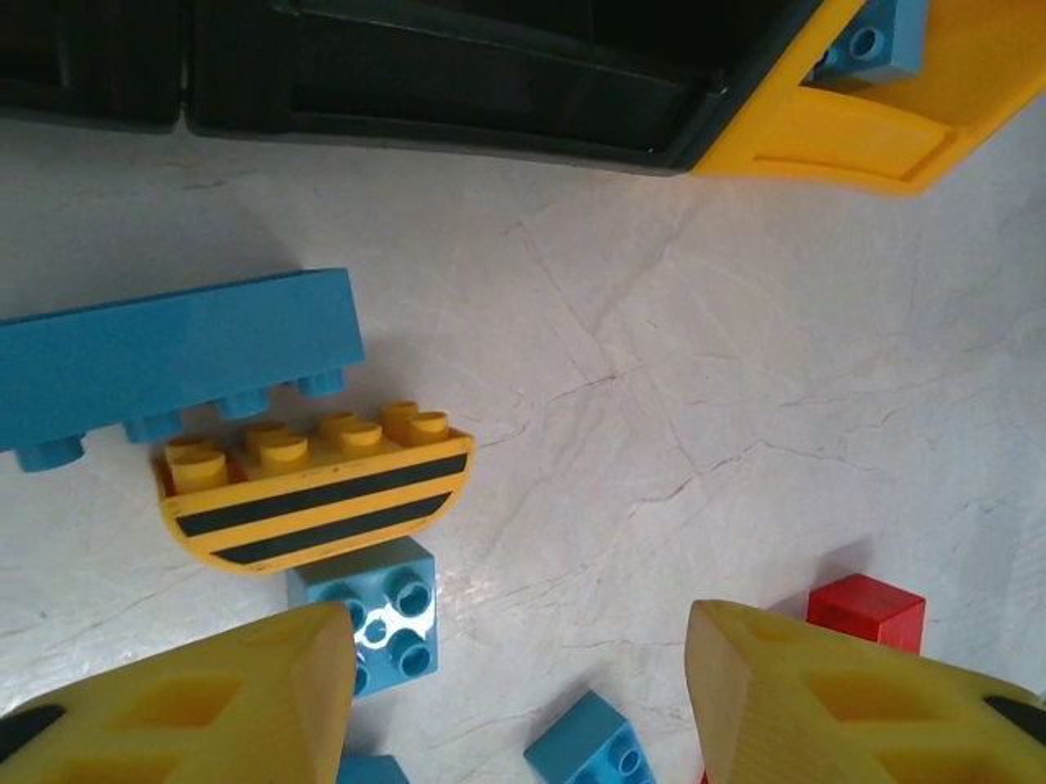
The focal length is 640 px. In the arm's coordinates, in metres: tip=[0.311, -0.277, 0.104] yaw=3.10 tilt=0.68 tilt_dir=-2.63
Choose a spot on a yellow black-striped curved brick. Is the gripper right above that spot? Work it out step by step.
Yellow black-striped curved brick: at (309, 492)
Where the gripper would land: (377, 537)
Gap right in the picture ≈ -0.014 m
Gap up in the picture ≈ 0.012 m
Picture right, in the arm's axes = (cos(yaw), sin(yaw)) = (cos(3.10), sin(3.10)) = (-0.999, 0.042)
Picture up, in the arm's axes = (-sin(yaw), cos(yaw)) = (-0.042, -0.999)
Move = gap right · picture right + gap up · picture up = -0.014 · (-0.999, 0.042) + 0.012 · (-0.042, -0.999) = (0.013, -0.013) m
Target = tip + move = (0.311, -0.277) + (0.013, -0.013) = (0.324, -0.290) m
Distance to move = √(0.013² + (-0.013)²) = 0.018 m
Lined up (within 0.02 m)? 0.018 < 0.02, so yes
